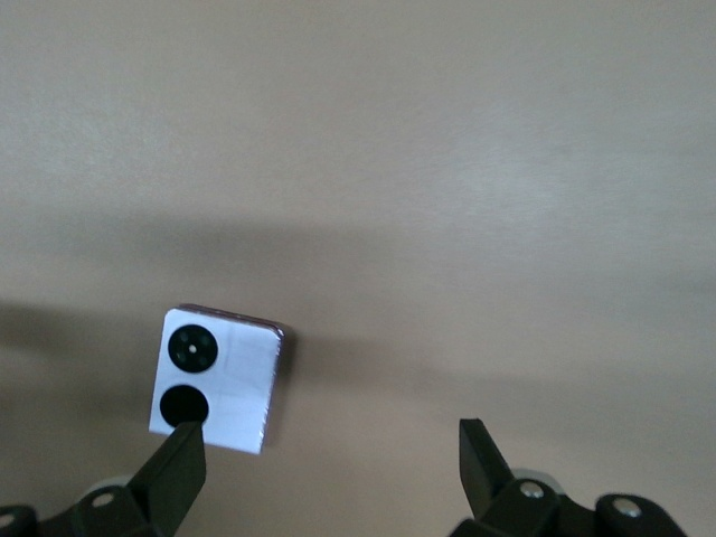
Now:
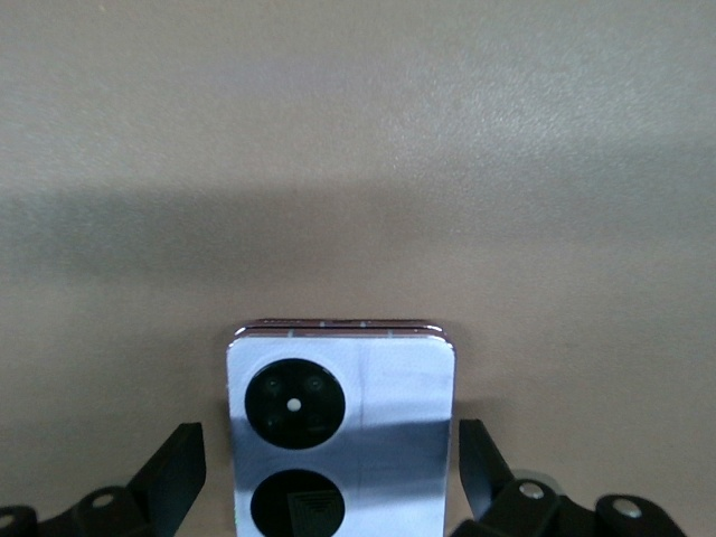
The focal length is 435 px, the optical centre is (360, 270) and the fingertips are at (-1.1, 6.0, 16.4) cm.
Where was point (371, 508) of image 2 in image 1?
[223, 414]
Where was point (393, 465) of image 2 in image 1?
[238, 393]
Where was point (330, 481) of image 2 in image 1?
[203, 395]
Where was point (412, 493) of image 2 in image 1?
[246, 411]
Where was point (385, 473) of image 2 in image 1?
[233, 397]
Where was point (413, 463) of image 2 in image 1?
[249, 395]
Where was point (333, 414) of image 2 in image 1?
[210, 357]
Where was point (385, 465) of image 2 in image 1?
[234, 392]
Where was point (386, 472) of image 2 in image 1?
[234, 396]
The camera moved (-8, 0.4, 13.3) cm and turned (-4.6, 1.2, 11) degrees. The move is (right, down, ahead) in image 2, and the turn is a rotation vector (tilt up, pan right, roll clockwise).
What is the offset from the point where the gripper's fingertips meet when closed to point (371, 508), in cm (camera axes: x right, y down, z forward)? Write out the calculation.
In image 1: (223, 414)
Lens distortion: small
Corrected for the turn = (223, 414) rotated by (4.6, -1.2, -11) degrees = (243, 401)
Disparity in x = 243 - 371 = -128 px
Pixels from centre = 243 - 360 = -117 px
Depth = (focal length * move right - pixels from centre * move ahead) / disparity = (435 * (-8) - (-117) * 13.3) / (-128) = (-3480 - (-1556.1)) / (-128) = -1923.9 / (-128) = 15.0 cm
Right of the camera = (x - centre x) * depth / focal length = (371 - 360) * 15.0 / 435 = 0.4 cm
Down from the camera = (y - centre y) * depth / focal length = (508 - 270) * 15.0 / 435 = 8.2 cm
From the fingertips = (right, down, depth) - fingertips = (0.4, 8.2, 15.0) - (-1.1, 6.0, 16.4) = (1.5, 2.2, -1.4) cm
Would the fingertips close on that exact spot? no
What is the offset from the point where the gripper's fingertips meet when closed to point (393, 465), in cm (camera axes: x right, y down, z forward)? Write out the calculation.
In image 1: (238, 393)
Lens distortion: small
Corrected for the turn = (238, 393) rotated by (4.6, -1.2, -11) degrees = (253, 378)
Disparity in x = 253 - 393 = -140 px
Pixels from centre = 253 - 360 = -107 px
Depth = (focal length * move right - pixels from centre * move ahead) / disparity = (435 * (-8) - (-107) * 13.3) / (-140) = (-3480 - (-1423.1)) / (-140) = -2056.9 / (-140) = 14.7 cm
Right of the camera = (x - centre x) * depth / focal length = (393 - 360) * 14.7 / 435 = 1.1 cm
Down from the camera = (y - centre y) * depth / focal length = (465 - 270) * 14.7 / 435 = 6.6 cm
From the fingertips = (right, down, depth) - fingertips = (1.1, 6.6, 14.7) - (-1.1, 6.0, 16.4) = (2.2, 0.6, -1.7) cm
Would the fingertips close on that exact spot? maybe
